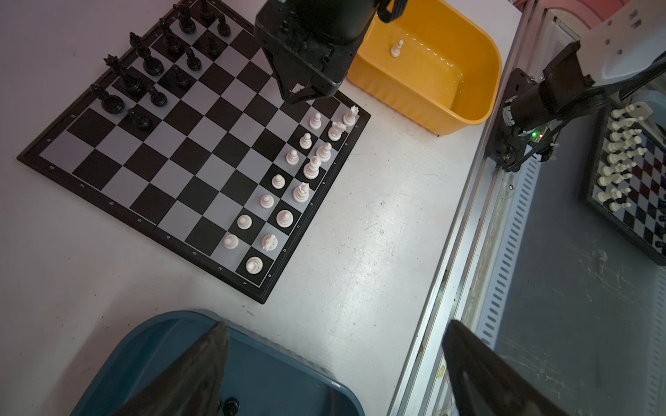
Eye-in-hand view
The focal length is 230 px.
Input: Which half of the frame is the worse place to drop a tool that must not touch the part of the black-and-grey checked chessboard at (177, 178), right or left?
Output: left
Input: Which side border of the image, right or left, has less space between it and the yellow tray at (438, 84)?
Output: right
